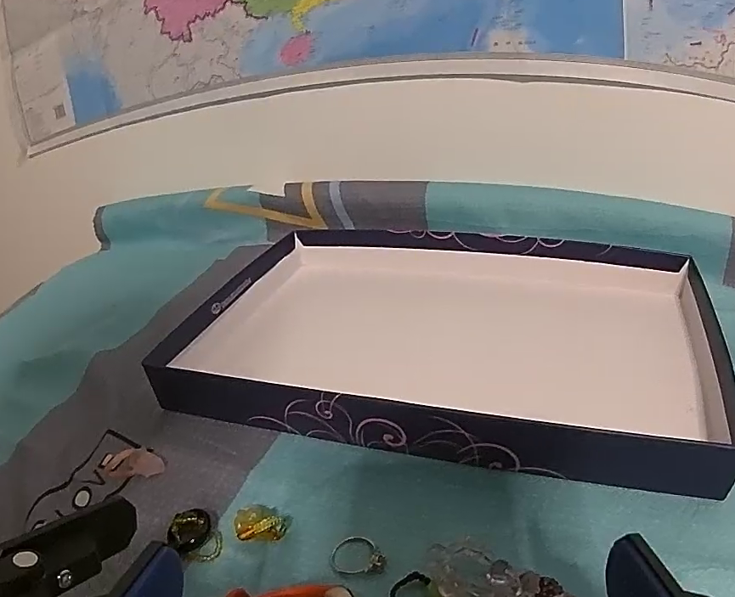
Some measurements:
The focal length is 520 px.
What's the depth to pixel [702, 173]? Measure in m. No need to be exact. 0.34 m
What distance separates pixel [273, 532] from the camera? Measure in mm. 192 mm
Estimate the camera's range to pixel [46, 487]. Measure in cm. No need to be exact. 23 cm
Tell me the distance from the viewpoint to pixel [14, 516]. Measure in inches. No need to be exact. 8 in
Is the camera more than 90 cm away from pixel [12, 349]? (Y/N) N
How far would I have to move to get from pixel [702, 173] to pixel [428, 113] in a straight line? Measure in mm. 229 mm
